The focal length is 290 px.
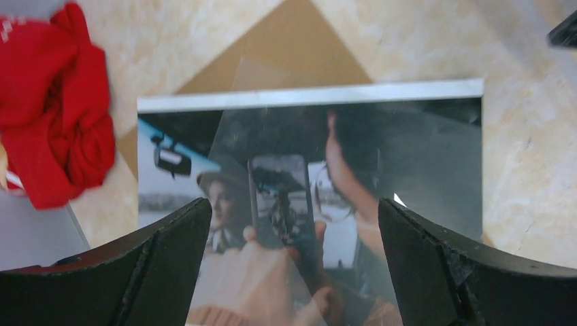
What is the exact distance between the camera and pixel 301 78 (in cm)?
33.1

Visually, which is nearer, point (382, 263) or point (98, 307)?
point (98, 307)

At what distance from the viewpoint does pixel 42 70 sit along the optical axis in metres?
0.348

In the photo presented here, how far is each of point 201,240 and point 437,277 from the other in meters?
0.096

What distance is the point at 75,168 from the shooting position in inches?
13.68

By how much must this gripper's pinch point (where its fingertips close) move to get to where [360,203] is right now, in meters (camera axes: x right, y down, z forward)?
(0.073, 0.024, 0.167)

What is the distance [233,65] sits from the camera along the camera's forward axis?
35.0cm

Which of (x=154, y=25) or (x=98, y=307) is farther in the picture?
(x=154, y=25)

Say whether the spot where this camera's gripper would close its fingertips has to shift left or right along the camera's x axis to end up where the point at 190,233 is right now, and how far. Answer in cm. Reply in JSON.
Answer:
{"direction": "left", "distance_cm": 4.1}

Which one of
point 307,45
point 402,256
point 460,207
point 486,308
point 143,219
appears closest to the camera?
point 486,308

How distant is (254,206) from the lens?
34.3 centimetres

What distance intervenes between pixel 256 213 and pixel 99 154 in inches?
8.39

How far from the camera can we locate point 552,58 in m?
0.278

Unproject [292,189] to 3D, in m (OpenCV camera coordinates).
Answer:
(-0.001, 0.029, 0.333)

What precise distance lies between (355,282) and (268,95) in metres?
0.229

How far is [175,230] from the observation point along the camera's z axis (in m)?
0.103

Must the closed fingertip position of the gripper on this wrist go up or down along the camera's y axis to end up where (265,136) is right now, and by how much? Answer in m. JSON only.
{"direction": "up", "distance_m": 0.050}

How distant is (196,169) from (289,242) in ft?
0.467

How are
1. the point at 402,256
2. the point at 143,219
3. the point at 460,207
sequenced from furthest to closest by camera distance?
1. the point at 143,219
2. the point at 460,207
3. the point at 402,256

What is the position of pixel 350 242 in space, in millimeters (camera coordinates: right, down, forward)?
(61, 86, 318)

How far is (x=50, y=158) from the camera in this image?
1.104 ft

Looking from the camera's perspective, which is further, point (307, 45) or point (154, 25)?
point (154, 25)

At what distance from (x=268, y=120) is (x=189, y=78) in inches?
4.67

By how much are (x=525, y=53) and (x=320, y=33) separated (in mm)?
204

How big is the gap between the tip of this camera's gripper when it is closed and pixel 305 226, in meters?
0.188

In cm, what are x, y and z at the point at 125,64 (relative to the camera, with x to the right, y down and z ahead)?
(-22.3, -13.1, 38.8)

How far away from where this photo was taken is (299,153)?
1.086 feet
